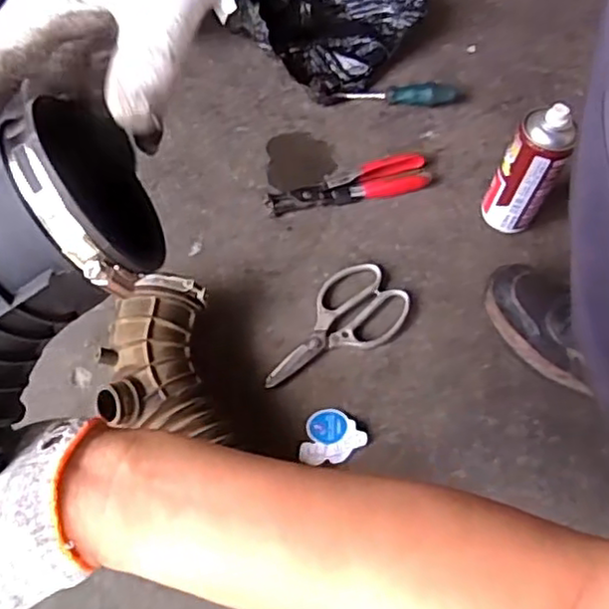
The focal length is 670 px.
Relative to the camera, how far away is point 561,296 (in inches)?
28.60

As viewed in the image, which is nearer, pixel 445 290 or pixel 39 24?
pixel 39 24

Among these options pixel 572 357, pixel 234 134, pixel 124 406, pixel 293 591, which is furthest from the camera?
pixel 234 134

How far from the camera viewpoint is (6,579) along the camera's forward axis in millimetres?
293

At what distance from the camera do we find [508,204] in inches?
30.69

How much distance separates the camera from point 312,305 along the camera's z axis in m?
0.75

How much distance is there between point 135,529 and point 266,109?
0.68m

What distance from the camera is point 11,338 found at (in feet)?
0.99

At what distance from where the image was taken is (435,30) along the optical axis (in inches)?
38.23

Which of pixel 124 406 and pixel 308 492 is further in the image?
pixel 124 406

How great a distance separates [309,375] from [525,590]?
416 millimetres

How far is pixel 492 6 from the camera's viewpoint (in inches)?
40.41

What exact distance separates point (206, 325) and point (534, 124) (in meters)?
0.42

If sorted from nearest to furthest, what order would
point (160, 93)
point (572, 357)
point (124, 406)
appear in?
point (160, 93) → point (124, 406) → point (572, 357)

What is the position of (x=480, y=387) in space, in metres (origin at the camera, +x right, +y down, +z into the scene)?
(0.189, 0.089, 0.727)

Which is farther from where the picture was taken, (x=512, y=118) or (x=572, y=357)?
(x=512, y=118)

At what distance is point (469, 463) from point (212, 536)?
0.43m

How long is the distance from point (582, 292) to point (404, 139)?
36.7 cm

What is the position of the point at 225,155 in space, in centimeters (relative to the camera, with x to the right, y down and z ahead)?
(-10.1, -19.1, 84.8)

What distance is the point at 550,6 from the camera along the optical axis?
106.2cm

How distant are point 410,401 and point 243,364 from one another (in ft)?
0.60

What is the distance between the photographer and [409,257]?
2.607 ft

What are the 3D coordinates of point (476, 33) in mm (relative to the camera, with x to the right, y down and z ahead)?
(258, -408, 994)
